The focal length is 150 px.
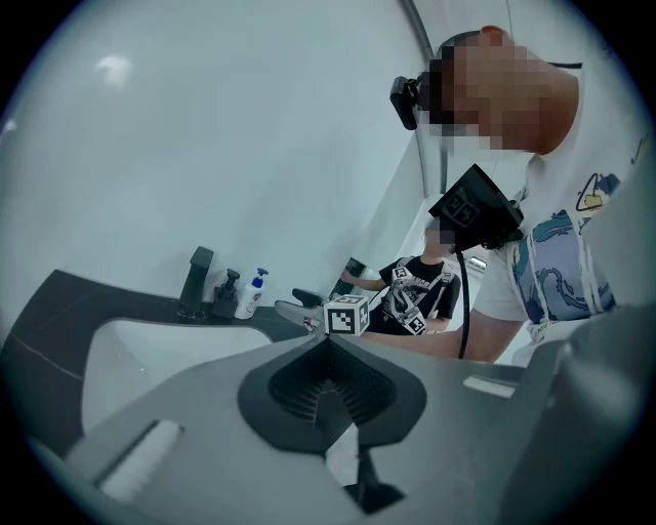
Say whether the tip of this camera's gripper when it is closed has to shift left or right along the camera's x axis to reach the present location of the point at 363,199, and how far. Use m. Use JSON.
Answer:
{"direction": "right", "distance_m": 0.172}

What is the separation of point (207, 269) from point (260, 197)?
0.797 ft

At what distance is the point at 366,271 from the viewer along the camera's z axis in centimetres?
182.7

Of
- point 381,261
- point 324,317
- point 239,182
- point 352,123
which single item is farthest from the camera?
point 381,261

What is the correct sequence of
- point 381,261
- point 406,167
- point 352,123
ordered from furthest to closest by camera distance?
point 381,261
point 406,167
point 352,123

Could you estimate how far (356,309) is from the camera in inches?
10.89

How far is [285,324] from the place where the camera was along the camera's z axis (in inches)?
21.74

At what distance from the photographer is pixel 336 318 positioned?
283mm

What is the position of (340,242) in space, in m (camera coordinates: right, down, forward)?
(0.062, -0.092, 0.774)

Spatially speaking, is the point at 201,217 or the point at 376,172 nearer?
the point at 201,217

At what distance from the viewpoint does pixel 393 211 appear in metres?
1.650

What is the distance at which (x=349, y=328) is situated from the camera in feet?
0.906

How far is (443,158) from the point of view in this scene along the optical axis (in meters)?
1.579

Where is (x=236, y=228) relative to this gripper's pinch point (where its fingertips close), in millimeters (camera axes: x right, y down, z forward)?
(-269, -146, 285)

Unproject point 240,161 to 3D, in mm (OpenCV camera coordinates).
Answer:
(-226, -255, 325)

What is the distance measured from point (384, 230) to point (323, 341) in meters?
1.762

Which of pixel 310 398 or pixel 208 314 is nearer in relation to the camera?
pixel 310 398

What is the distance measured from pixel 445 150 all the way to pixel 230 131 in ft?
7.845

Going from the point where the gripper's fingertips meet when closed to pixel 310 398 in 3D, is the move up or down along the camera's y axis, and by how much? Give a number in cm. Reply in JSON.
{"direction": "down", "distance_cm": 3.6}

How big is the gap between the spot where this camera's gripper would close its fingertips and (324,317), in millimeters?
188

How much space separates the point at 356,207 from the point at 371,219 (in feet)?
0.649

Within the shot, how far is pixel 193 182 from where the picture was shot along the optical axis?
0.886 feet

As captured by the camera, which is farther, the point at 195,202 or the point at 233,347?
the point at 233,347

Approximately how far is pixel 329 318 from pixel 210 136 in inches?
19.17

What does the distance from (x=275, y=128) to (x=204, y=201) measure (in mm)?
273

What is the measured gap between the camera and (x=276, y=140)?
0.359 m

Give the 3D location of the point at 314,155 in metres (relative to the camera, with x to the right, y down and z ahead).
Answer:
(-0.049, -0.355, 0.461)
